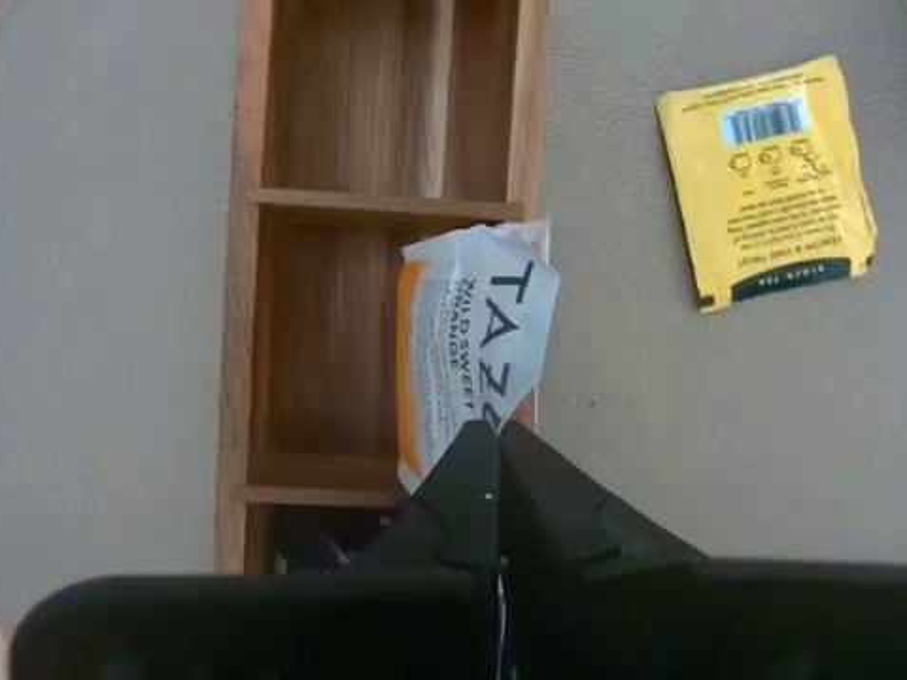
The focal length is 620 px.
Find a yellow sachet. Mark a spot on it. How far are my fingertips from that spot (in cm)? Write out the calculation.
Where the fingertips would meet: at (494, 448), depth ≈ 10.9 cm
Yellow sachet: at (756, 131), depth ≈ 20.4 cm
Ahead = object depth - fingertip depth = 20.4 - 10.9 = 9.5 cm
Right of the fingertips ≈ 9.7 cm
Down from the fingertips ≈ -9.0 cm
Total distance = √(ahead² + right² + down²) = √(9.5² + 9.7² + (-9.0)²) = 16.3 cm
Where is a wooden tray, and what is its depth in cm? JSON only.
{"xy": [392, 97], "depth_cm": 19.6}
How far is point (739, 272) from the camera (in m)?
0.208
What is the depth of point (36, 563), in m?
0.203
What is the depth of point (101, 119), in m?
0.198
